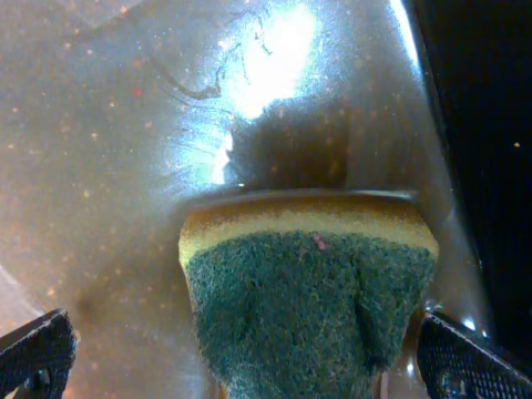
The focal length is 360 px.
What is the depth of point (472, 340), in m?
0.074
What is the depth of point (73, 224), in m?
0.102
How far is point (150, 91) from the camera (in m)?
0.094
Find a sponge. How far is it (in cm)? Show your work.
Position in the image: (307, 266)
Edges: (191, 297), (422, 295)
Size in the image = √((422 - 191)² + (297 - 295)²) = 231 px
True size ≈ 4.6 cm
Depth = focal length × true size / size in the image = 360 × 4.6 / 231 = 7.2 cm
